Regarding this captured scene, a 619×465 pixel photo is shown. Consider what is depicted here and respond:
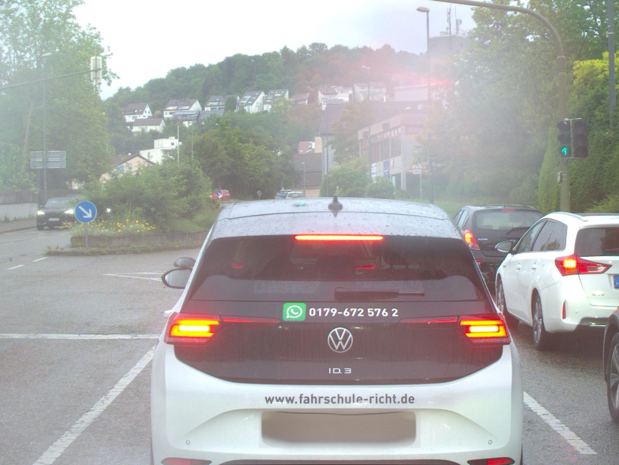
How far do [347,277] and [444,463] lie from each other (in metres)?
0.91

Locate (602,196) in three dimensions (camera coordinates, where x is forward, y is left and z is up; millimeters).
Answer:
(32149, -7115, 867)

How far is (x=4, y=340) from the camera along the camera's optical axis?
1471 centimetres

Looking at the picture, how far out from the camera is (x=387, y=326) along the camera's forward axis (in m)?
5.82

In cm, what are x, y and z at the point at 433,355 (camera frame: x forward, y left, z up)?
(570, -53, -53)

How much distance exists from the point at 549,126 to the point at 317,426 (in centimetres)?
3979

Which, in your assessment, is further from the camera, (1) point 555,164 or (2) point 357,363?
(1) point 555,164

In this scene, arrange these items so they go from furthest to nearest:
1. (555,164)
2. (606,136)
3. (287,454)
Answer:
(555,164) → (606,136) → (287,454)

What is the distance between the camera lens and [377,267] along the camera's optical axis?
19.0 feet

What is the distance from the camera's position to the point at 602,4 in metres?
54.1

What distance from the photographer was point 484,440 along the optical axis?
582cm

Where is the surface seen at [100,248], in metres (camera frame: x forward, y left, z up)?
(34.66, 5.45, -0.42)

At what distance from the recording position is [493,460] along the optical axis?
5.78 m

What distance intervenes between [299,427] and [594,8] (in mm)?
52934

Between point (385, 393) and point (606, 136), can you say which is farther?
point (606, 136)

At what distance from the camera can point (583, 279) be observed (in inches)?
515

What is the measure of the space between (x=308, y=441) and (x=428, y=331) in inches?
28.5

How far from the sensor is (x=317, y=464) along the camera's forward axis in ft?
18.8

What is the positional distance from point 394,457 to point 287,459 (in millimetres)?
461

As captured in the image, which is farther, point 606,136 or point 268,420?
point 606,136

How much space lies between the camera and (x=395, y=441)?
225 inches

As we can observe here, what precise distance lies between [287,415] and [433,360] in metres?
0.69

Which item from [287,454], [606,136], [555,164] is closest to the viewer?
[287,454]
